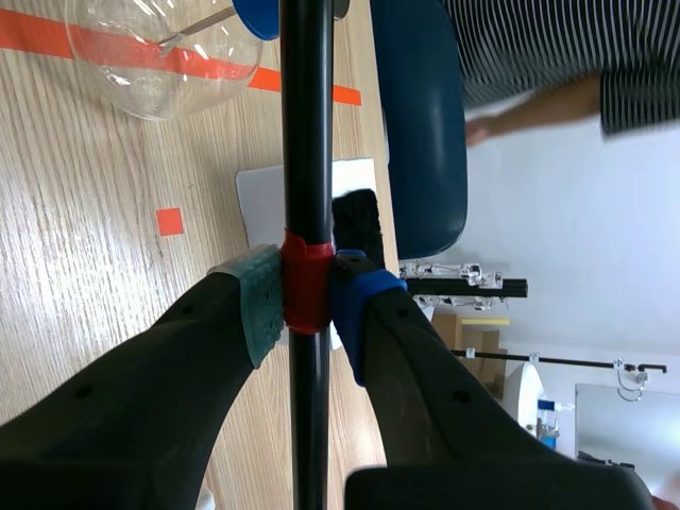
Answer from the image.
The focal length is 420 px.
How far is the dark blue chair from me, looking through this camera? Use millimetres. 637 millimeters
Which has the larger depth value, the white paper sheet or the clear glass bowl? the white paper sheet
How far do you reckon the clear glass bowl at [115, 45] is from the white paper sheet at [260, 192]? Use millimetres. 142 millimeters
